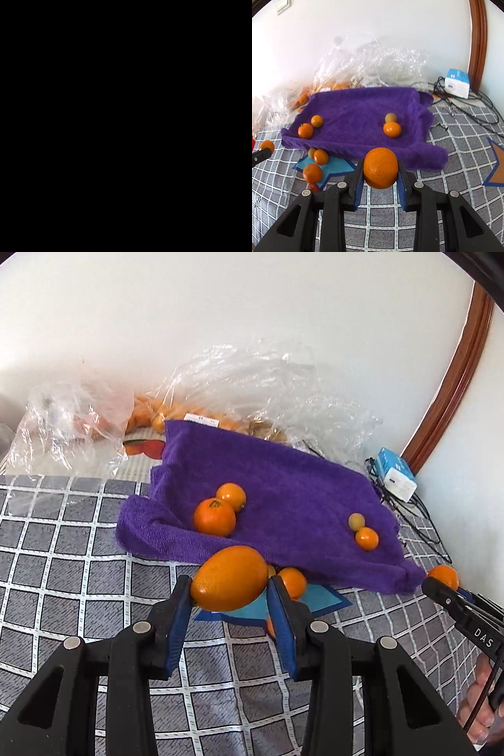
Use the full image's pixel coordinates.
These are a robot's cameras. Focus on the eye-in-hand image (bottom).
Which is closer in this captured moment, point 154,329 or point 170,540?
point 170,540

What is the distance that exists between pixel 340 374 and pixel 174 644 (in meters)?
0.55

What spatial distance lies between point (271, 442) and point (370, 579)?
0.24m

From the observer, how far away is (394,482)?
489mm

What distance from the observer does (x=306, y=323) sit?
1.166 ft

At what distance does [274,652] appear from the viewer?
18.1cm

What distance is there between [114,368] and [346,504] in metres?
0.48

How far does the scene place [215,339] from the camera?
0.35 metres

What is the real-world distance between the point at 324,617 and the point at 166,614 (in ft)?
0.65

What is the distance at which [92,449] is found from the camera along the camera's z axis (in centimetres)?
24.1

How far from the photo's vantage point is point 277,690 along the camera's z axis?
15.3cm

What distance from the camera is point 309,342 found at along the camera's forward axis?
386 mm

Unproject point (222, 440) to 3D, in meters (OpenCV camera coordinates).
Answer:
(-0.042, -0.095, 0.343)

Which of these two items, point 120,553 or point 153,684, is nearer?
point 153,684

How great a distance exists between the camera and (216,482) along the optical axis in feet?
1.00

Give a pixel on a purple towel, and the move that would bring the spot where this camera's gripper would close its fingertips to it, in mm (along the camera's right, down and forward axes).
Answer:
[290,486], offset (71, -72, 229)

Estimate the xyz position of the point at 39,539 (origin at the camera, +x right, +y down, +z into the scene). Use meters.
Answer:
(-0.210, 0.031, 0.166)

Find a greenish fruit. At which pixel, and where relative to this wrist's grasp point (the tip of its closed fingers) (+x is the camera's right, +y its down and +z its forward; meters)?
[356, 520], offset (0.165, -0.022, 0.199)
